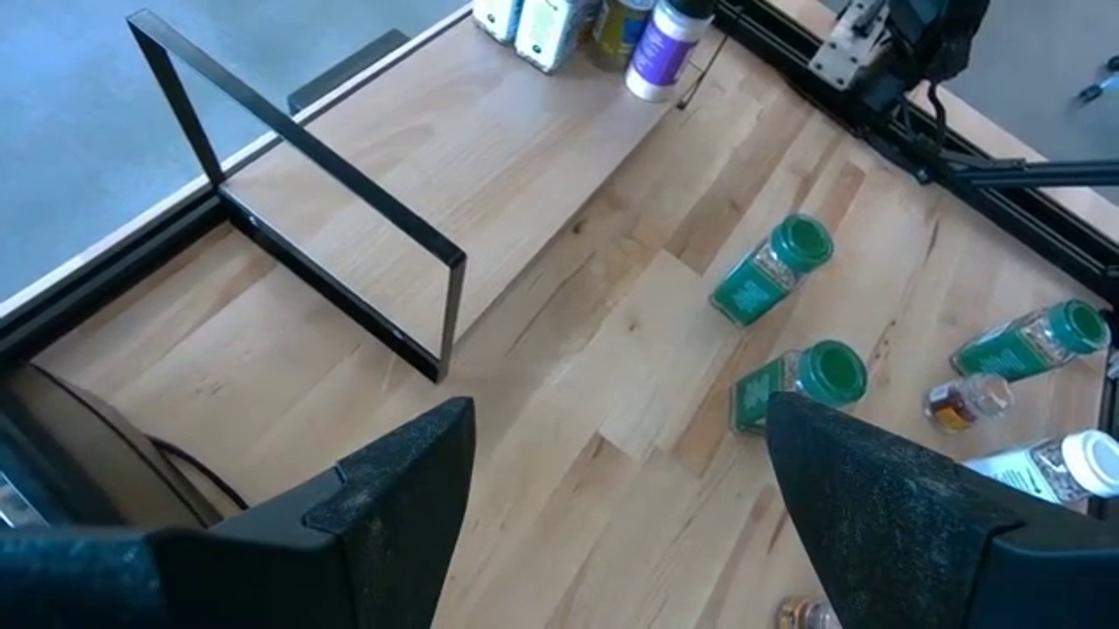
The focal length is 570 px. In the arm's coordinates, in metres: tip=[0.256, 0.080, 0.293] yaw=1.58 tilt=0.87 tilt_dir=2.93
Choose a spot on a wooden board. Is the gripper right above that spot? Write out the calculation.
Wooden board: at (632, 533)
Going straight down, the gripper lands at: (467, 560)
Offset right in the image ≈ 0.114 m
Offset up in the image ≈ 0.021 m
Image right, in the arm's axes = (cos(yaw), sin(yaw)) = (cos(1.58), sin(1.58)) = (-0.009, 1.000)
Image up, in the arm's axes = (-sin(yaw), cos(yaw)) = (-1.000, -0.009)
Move = offset right × image right + offset up × image up = 0.114 × (-0.009, 1.000) + 0.021 × (-1.000, -0.009) = (-0.022, 0.114) m
New position = tip + move = (0.256, 0.080) + (-0.022, 0.114) = (0.234, 0.194) m
Length of the move = √((-0.022)² + 0.114²) = 0.116 m
Lined up (within 0.02 m)? 0.116 ≥ 0.02, so no
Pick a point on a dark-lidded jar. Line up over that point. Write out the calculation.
Dark-lidded jar: at (791, 254)
Going straight down, the gripper lands at: (467, 560)
Offset right in the image ≈ 0.209 m
Offset up in the image ≈ 0.202 m
Image right, in the arm's axes = (cos(yaw), sin(yaw)) = (cos(1.58), sin(1.58)) = (-0.009, 1.000)
Image up, in the arm's axes = (-sin(yaw), cos(yaw)) = (-1.000, -0.009)
Move = offset right × image right + offset up × image up = 0.209 × (-0.009, 1.000) + 0.202 × (-1.000, -0.009) = (-0.204, 0.207) m
New position = tip + move = (0.256, 0.080) + (-0.204, 0.207) = (0.052, 0.287) m
Length of the move = √((-0.204)² + 0.207²) = 0.291 m
Lined up before moving (within 0.02 m)? 0.291 ≥ 0.02, so no
